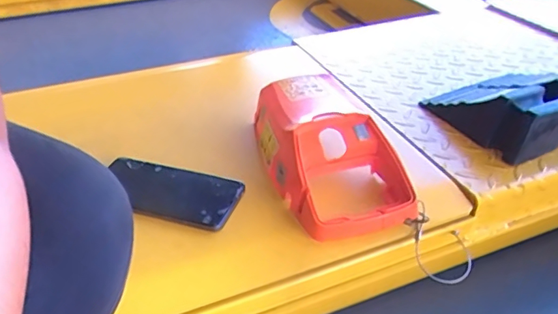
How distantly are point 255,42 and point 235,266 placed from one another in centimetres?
109.8

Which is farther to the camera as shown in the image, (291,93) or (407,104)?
(407,104)

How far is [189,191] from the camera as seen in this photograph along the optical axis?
0.53 metres

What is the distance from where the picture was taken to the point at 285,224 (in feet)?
1.65

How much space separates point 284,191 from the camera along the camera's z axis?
1.715 ft

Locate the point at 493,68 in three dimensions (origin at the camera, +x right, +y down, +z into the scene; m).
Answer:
(0.337, -0.139, 0.764)

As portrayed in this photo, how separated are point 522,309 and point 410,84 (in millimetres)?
351

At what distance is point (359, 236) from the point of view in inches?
18.92

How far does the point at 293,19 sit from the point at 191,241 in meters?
1.19

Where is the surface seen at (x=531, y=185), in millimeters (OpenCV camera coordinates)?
(279, 32, 535)

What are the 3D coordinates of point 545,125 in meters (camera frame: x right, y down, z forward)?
(0.300, -0.036, 0.547)

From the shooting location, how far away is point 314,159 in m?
0.53

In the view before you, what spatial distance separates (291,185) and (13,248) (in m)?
0.31

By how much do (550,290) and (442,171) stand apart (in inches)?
10.18

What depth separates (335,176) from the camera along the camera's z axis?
586 millimetres

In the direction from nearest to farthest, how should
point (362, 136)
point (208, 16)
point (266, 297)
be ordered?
1. point (266, 297)
2. point (362, 136)
3. point (208, 16)

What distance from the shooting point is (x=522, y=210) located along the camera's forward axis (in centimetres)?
55.4

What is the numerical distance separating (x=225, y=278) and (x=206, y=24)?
51.15 inches

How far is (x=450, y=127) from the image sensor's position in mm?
622

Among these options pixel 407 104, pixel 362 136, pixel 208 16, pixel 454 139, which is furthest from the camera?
pixel 208 16

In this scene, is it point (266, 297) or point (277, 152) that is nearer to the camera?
point (266, 297)

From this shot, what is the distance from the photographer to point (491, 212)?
0.54 m

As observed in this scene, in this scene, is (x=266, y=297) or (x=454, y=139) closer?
(x=266, y=297)
